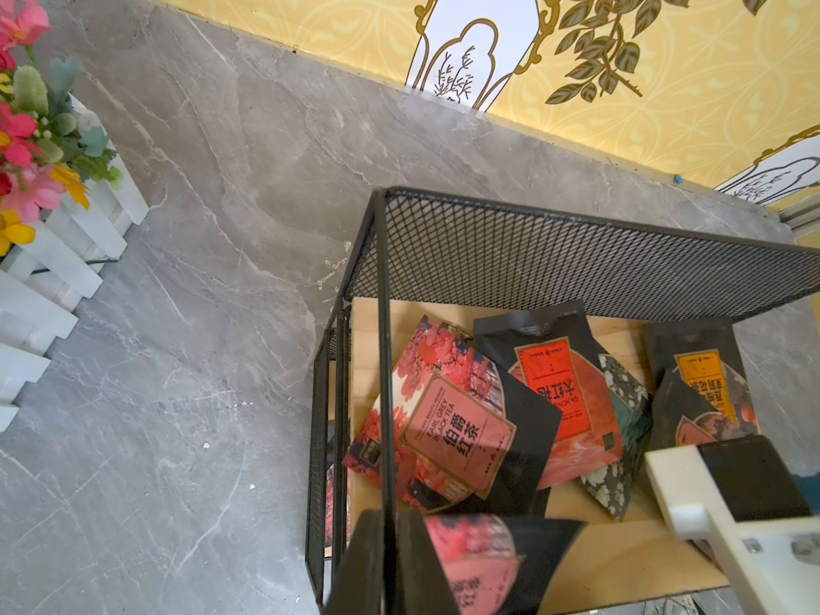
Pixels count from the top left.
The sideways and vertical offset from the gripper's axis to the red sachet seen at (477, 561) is 4 centimetres right and 7 centimetres down.
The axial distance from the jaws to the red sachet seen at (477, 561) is 4 centimetres.
